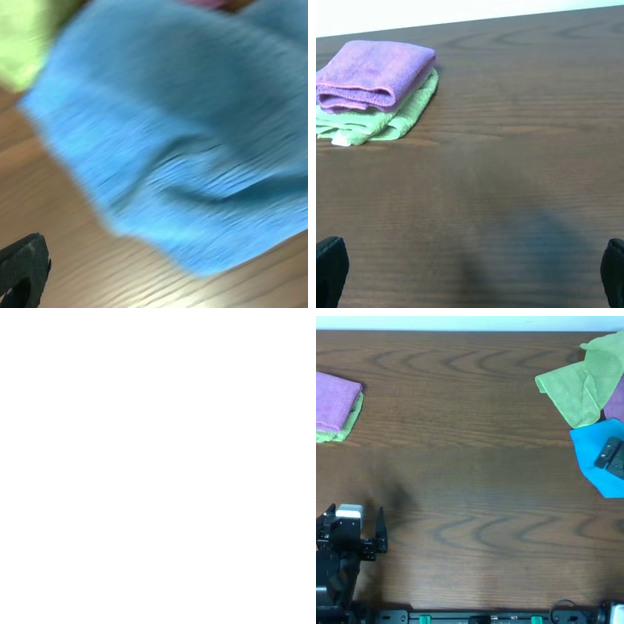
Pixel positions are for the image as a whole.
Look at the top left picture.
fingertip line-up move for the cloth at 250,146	2 inches right, 0 inches up
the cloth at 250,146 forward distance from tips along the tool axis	4 inches
